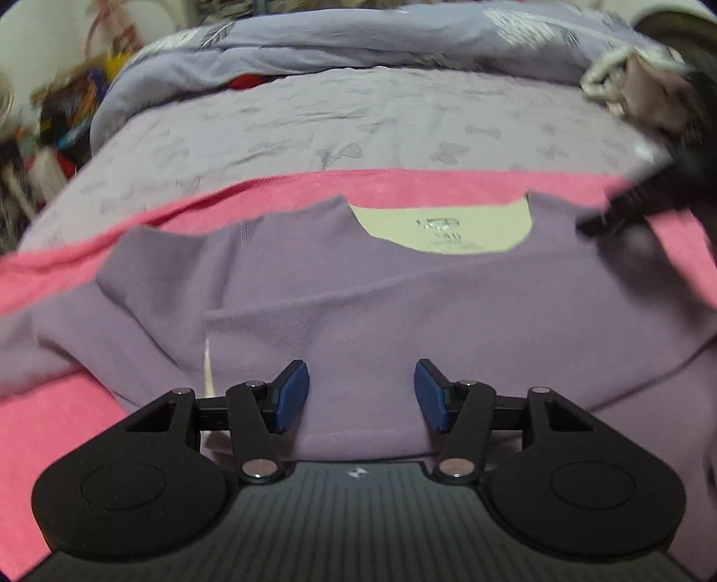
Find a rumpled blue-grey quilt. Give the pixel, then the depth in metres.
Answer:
(358, 40), 0.589 metres

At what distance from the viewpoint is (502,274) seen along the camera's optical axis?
7.57 inches

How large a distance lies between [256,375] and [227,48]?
75.3cm

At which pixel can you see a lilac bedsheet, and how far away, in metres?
(358, 120), 0.403 metres

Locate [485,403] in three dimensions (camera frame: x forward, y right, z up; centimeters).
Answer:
(9.0, 3.6, -3.2)

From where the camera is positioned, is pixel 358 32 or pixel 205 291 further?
pixel 358 32

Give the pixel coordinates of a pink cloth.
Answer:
(58,430)

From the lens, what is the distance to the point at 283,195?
10.78 inches

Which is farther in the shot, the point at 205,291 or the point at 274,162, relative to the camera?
the point at 274,162

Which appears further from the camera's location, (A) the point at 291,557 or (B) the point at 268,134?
(B) the point at 268,134

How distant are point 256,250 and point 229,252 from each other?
0.060 ft

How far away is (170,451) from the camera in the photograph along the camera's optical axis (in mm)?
60

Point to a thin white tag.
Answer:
(208, 371)

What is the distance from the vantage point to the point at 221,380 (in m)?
0.148

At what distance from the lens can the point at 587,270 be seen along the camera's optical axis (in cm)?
19.2

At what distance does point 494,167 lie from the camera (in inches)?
12.53

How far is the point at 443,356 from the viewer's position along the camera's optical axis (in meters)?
0.155

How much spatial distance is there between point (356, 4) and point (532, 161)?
1.312 meters

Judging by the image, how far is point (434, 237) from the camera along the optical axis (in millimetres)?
226

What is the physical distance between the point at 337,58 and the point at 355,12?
0.136 m

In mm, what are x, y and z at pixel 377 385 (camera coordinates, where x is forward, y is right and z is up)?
(146, 7, -41)
